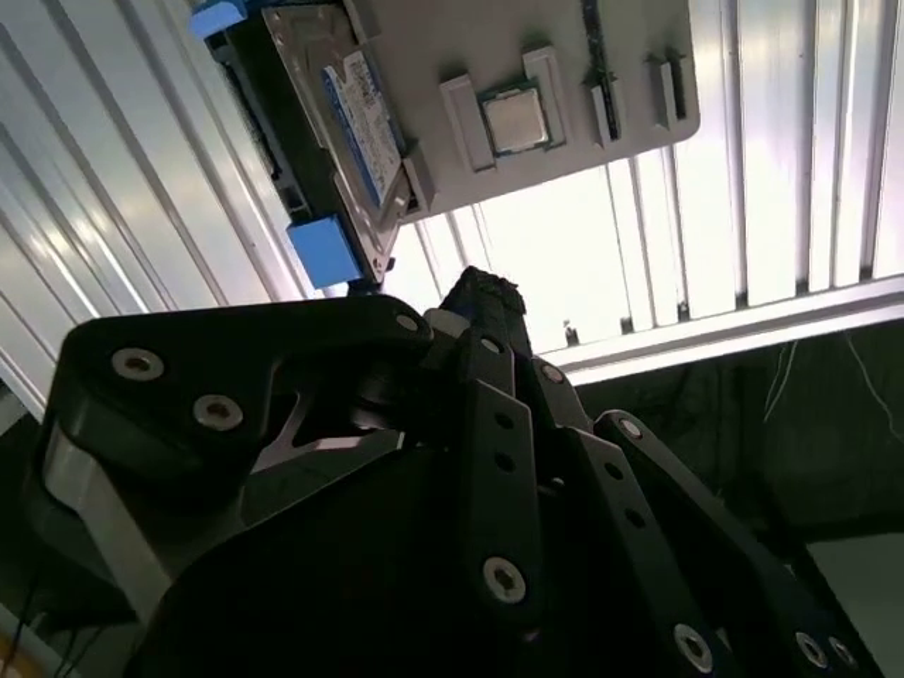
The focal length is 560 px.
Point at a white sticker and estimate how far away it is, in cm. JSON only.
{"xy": [359, 106], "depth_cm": 25.5}
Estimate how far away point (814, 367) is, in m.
1.38
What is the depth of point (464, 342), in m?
0.12
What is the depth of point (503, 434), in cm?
9.0
